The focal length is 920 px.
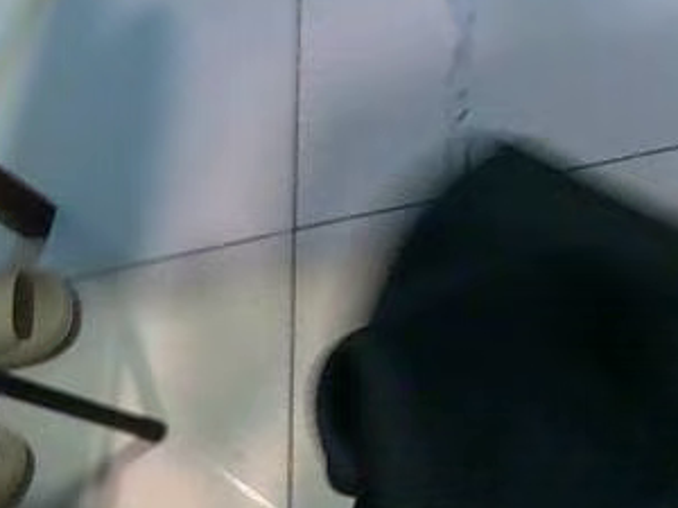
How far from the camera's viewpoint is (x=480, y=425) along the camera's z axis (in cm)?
8.8

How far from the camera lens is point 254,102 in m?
1.03

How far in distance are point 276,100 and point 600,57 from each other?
13.40 inches

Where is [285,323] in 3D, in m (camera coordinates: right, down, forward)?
(-0.051, 0.069, 0.902)

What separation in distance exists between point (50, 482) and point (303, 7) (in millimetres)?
578

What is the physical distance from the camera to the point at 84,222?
106.2 cm

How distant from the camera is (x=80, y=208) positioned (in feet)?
3.52

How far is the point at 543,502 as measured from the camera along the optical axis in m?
0.08

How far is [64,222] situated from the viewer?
3.525ft

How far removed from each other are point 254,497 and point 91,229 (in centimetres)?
38.5

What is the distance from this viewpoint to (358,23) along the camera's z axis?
39.98 inches

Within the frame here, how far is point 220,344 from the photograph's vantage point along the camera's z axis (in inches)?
36.34

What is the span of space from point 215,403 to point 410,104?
35.6 centimetres

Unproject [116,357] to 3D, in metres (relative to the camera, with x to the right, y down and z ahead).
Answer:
(-0.232, 0.110, 0.969)

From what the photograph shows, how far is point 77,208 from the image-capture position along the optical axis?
1075 millimetres

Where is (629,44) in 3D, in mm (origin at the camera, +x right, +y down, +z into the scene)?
(275, -197, 883)
